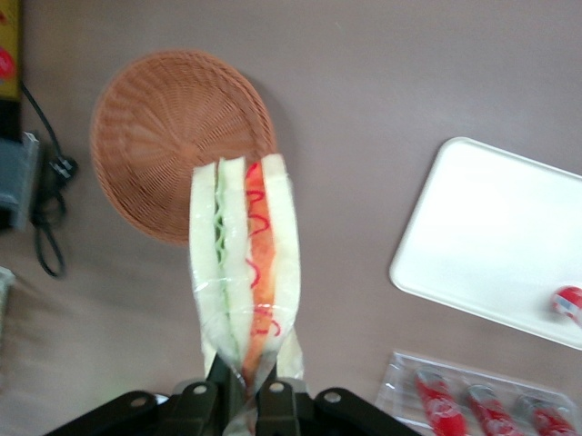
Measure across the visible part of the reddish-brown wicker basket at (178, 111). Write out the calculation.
Real size: about 28.5 cm
Opposite edges: (110, 200), (238, 72)
Size in the image = sqrt((238 - 110)^2 + (200 - 72)^2) = 181 px
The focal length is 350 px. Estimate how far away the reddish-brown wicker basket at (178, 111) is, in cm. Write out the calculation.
Depth = focal length * real size / size in the image = 350 * 28.5 / 181 = 55.1 cm
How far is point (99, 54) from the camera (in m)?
0.56
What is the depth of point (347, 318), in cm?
62.5
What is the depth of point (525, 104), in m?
0.52
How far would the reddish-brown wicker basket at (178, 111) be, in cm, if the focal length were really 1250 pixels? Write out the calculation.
Depth = focal length * real size / size in the image = 1250 * 28.5 / 181 = 196.8 cm
